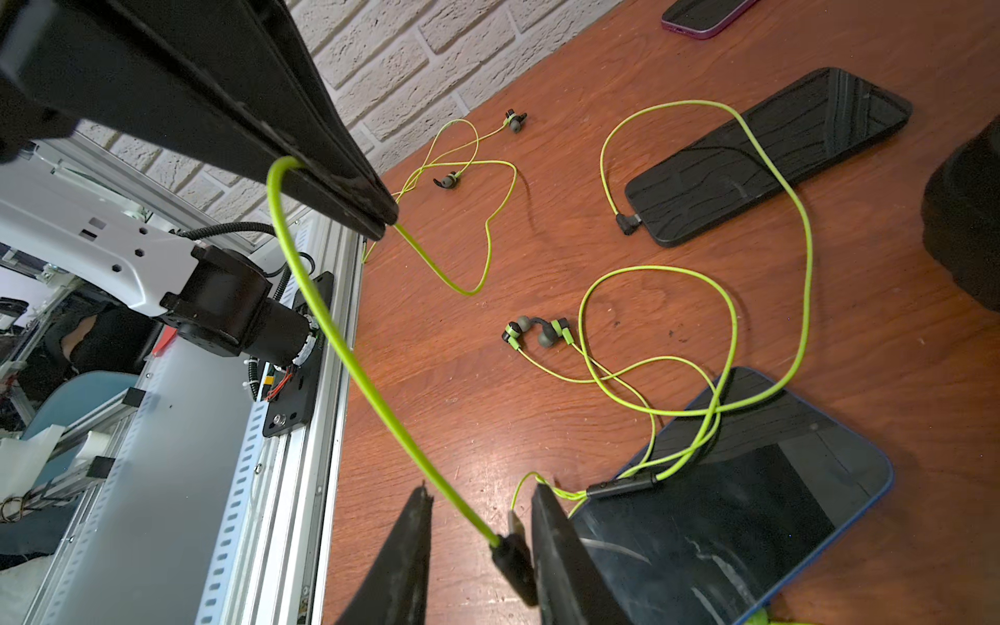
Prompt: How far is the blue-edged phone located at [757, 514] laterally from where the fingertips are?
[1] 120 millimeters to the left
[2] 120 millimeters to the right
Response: 2

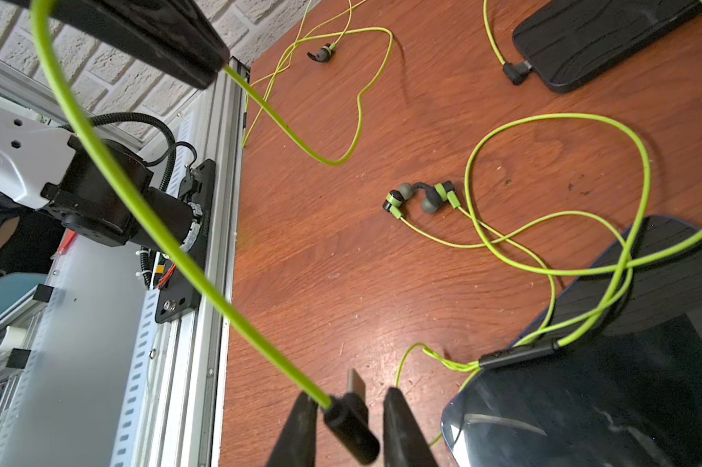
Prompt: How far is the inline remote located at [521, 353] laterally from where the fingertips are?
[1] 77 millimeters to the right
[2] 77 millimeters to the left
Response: 1

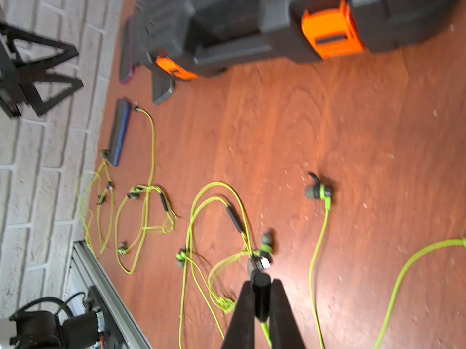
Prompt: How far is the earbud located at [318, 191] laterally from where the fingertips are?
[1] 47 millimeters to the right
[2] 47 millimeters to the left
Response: 1

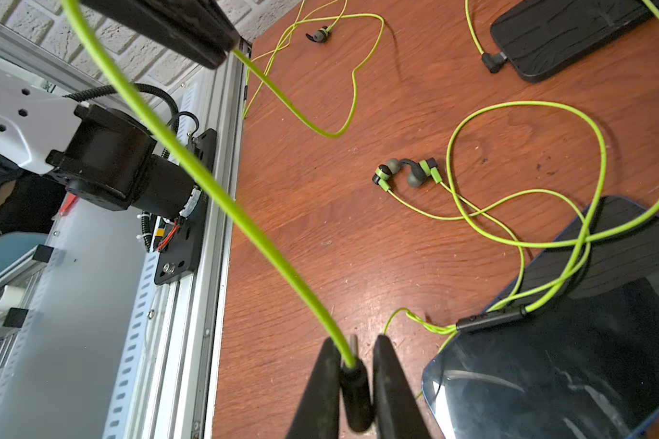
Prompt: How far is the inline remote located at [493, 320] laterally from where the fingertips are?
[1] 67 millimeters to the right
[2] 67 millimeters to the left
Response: 1

